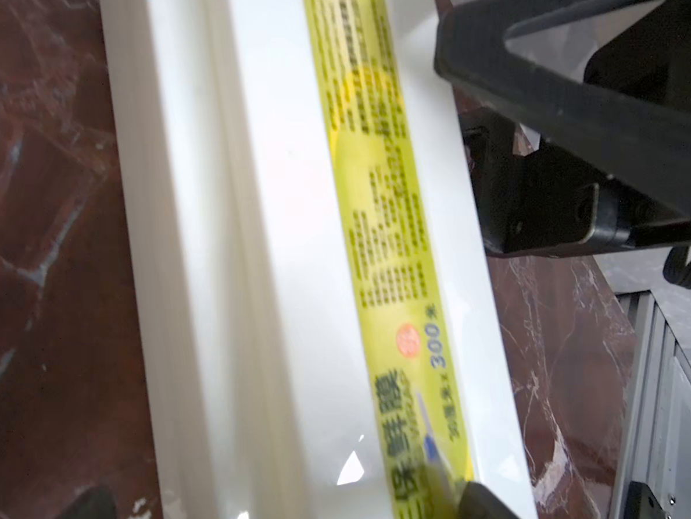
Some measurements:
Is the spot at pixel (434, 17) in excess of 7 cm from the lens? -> yes
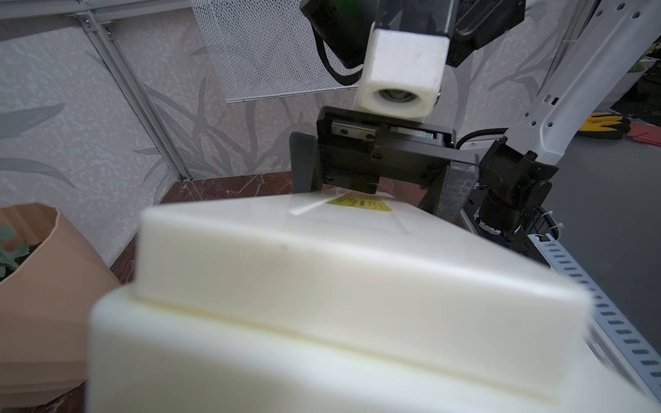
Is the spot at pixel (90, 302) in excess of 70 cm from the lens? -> no
